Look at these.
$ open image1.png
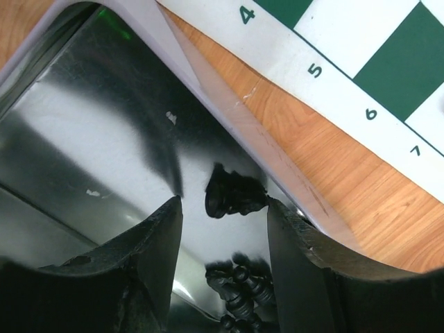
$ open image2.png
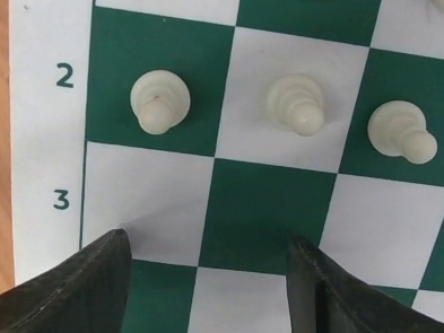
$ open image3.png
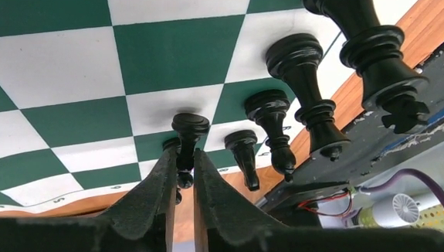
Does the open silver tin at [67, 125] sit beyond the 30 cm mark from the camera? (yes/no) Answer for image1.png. No.
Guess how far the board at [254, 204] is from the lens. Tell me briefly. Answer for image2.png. The board at [254, 204] is at a depth of 14.9 cm.
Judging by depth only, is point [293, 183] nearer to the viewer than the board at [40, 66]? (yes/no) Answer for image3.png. No.
